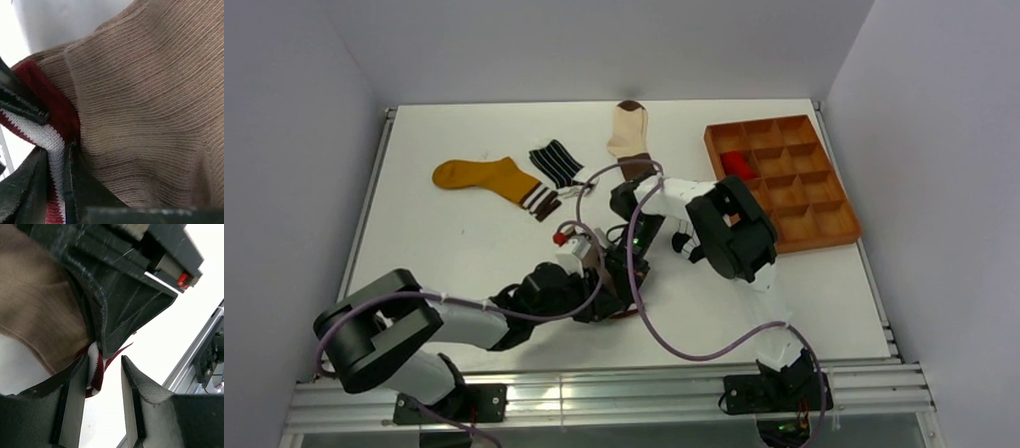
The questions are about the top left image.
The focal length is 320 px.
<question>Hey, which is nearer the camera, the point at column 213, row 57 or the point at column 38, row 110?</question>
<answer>The point at column 213, row 57</answer>
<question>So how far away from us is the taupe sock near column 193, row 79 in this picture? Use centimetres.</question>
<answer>~9.4 cm</answer>
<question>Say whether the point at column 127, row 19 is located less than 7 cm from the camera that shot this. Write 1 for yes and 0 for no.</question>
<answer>0</answer>
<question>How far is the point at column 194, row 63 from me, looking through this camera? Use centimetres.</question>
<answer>~9.2 cm</answer>
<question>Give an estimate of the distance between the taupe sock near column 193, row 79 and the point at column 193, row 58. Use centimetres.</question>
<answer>~0.6 cm</answer>
